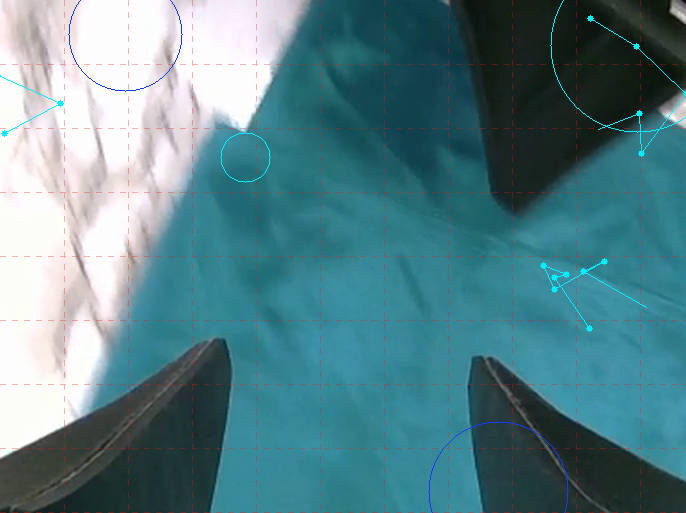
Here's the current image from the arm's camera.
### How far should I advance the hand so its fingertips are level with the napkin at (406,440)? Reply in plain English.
Looks like 0.046 m.

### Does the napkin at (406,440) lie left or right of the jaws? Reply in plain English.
Should be right.

